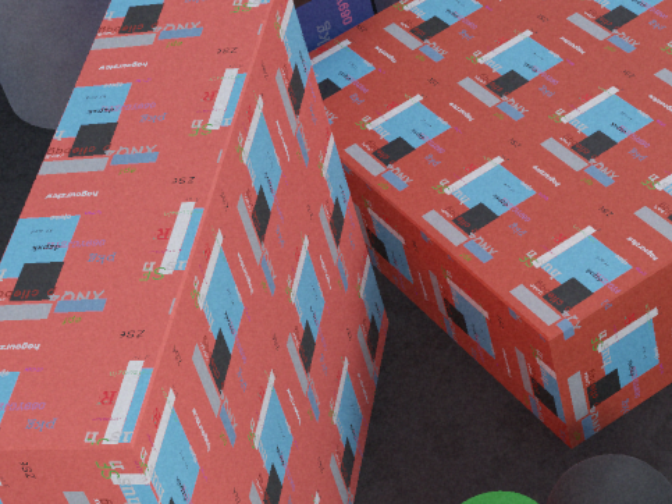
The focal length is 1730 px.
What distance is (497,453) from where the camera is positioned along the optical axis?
60.7cm

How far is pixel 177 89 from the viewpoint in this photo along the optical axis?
518 millimetres

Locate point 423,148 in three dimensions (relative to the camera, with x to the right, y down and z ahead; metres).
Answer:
(0.033, -0.039, 0.646)

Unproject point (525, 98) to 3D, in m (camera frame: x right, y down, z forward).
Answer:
(0.071, -0.058, 0.654)

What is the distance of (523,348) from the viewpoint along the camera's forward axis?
1.928 ft

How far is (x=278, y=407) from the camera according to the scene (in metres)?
0.528

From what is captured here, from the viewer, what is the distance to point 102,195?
49.0 centimetres

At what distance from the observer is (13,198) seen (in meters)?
0.775

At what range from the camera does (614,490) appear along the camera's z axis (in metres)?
0.531

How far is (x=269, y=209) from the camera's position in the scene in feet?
1.733

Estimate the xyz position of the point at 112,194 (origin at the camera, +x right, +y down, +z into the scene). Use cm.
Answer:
(-6.3, -1.6, 48.9)

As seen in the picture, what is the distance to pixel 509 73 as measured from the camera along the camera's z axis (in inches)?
26.26
